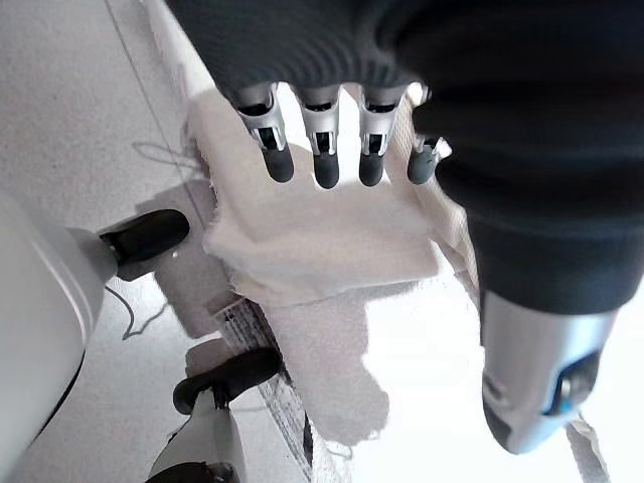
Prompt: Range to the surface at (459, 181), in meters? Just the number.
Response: 0.067

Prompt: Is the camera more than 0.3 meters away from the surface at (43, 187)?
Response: Yes.

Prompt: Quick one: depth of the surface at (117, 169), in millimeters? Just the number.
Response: 601

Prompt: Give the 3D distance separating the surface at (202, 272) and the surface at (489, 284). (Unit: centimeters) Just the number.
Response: 61.4

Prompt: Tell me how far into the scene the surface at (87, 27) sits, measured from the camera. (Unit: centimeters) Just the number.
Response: 56.6

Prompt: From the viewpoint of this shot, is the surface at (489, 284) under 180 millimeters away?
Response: Yes.

